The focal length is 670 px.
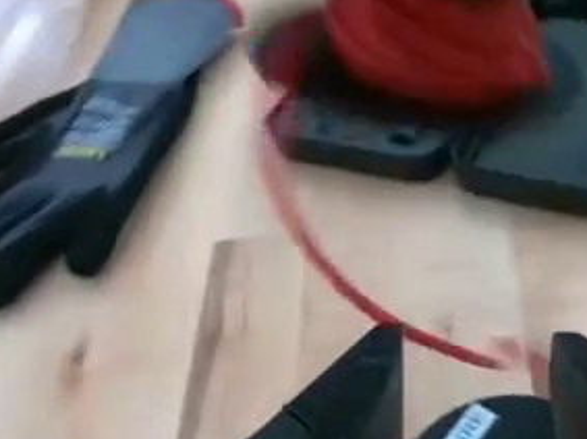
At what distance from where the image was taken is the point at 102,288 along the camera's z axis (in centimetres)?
31.7

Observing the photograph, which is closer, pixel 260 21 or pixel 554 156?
pixel 554 156

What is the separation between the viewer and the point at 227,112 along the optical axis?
1.244 feet

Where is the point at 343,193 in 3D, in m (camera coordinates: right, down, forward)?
(0.024, -0.012, 0.315)

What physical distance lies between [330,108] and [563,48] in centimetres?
12.7

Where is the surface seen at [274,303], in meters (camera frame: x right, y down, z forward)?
(-0.007, 0.035, 0.284)

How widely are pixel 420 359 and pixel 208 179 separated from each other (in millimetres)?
151

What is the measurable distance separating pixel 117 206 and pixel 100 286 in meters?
0.039

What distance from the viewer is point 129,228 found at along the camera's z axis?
13.29 inches

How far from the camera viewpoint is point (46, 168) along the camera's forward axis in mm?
362

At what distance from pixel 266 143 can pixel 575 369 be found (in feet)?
0.920

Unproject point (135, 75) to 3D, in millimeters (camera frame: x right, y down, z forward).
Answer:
(-84, -79, 393)

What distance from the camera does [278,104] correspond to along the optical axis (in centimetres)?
34.3

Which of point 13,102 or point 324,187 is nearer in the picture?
point 324,187

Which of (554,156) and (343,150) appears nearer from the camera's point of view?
(554,156)

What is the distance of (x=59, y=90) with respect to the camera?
0.437m

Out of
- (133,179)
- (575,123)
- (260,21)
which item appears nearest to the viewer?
(575,123)

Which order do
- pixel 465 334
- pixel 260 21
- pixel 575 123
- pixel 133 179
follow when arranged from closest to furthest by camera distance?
pixel 465 334 → pixel 575 123 → pixel 133 179 → pixel 260 21

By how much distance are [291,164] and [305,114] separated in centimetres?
2.5

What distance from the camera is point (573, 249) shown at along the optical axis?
10.19 inches

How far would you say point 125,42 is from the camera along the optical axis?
1.358 feet

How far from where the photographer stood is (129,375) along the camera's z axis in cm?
28.1

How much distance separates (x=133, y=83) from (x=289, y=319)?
18.0cm
